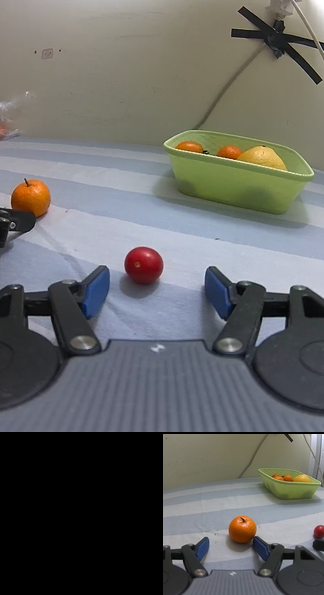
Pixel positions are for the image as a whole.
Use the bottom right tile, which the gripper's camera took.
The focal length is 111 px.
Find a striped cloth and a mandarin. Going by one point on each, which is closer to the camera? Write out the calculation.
Striped cloth: at (185, 506), depth ≈ 26.8 cm
Mandarin: at (242, 529), depth ≈ 14.9 cm
Depths: 14.9 < 26.8
Closer: mandarin
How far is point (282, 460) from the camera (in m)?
0.47
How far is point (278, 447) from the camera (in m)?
0.42
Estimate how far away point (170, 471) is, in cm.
38.8
